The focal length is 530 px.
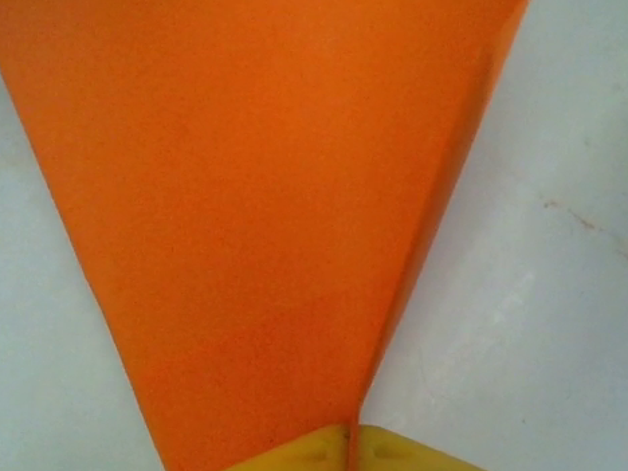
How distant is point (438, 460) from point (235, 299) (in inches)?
1.61

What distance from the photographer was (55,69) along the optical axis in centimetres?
8.6

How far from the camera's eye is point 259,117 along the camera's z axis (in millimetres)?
93

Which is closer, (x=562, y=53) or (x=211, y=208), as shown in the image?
(x=211, y=208)

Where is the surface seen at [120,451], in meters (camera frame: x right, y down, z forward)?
(-0.032, 0.036, 0.087)

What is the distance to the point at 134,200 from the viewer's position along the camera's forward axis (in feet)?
0.286

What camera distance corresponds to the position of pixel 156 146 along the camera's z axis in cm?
8.8

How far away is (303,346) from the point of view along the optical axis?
92 millimetres

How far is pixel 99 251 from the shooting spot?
8.7 centimetres

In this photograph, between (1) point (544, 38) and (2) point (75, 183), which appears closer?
(2) point (75, 183)

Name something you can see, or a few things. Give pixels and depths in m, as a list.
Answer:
- folded bright orange paper sheet [262,177]: 0.092 m

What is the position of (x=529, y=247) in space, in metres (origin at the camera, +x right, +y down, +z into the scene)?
(0.045, 0.003, 0.107)

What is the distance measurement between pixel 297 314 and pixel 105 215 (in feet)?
0.116

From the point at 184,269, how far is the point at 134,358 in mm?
17

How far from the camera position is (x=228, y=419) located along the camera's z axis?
0.087 metres

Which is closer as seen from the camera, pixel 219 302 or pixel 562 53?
pixel 219 302

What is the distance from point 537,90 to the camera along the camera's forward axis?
11.1 cm
